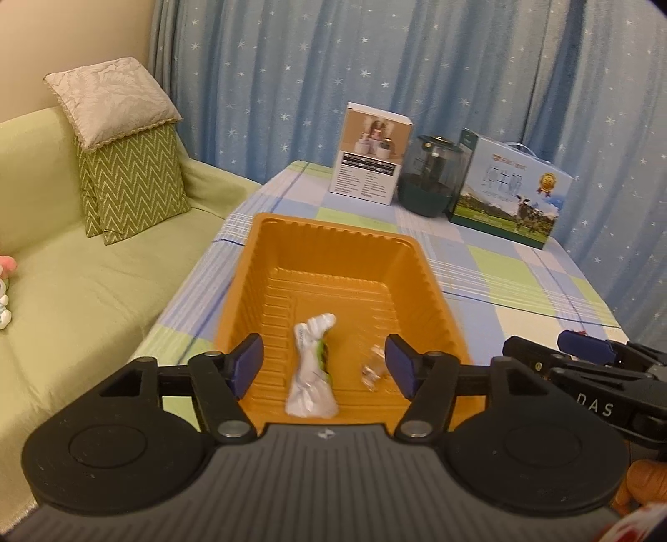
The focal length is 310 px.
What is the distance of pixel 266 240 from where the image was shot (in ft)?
1.216

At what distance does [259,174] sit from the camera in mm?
1191

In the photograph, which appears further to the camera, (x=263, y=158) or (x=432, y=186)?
(x=263, y=158)

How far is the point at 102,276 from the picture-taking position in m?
0.736

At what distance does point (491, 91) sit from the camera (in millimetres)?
672

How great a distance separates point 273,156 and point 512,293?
0.927 metres

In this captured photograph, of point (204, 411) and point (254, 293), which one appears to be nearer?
point (204, 411)

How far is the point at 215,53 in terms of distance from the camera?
995 mm

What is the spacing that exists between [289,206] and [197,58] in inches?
38.69

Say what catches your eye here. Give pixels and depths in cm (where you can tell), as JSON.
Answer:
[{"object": "orange tray", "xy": [246, 292], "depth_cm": 27.5}, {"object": "small clear-wrapped candy", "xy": [371, 371]}, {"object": "green sofa", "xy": [84, 292], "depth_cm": 67.0}]

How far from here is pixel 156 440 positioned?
0.165 ft

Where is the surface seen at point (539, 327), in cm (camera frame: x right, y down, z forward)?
(33.2, 9.9, 39.7)

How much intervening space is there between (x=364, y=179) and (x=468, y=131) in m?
0.271

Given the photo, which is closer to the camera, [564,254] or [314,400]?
[314,400]

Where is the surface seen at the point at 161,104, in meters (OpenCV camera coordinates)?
(-0.591, -0.571, 0.904)

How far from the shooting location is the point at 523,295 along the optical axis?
0.458 metres

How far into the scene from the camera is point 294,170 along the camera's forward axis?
71.3 centimetres

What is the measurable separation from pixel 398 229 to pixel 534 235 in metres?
0.370
